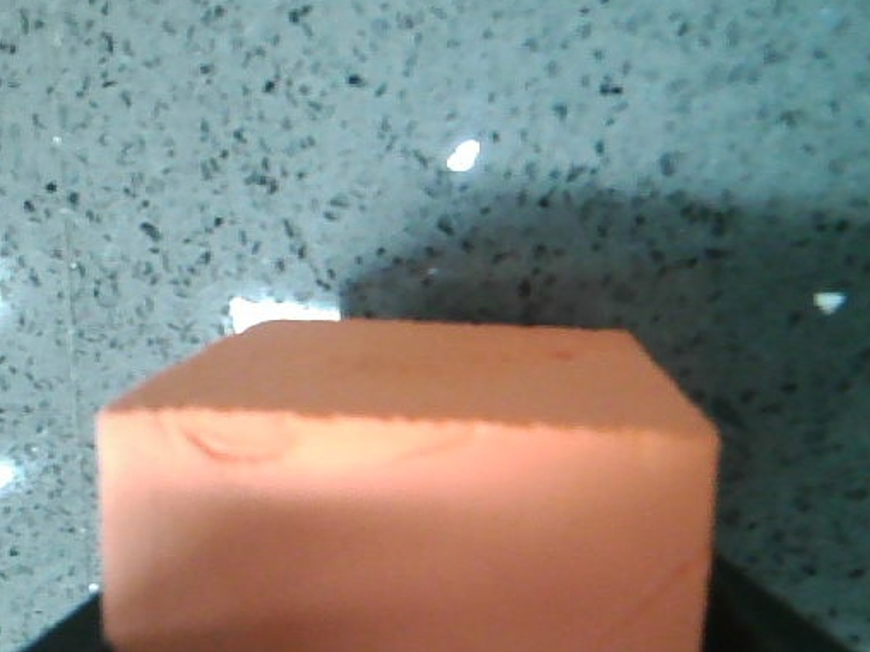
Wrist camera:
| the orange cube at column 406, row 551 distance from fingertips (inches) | 1.7 |
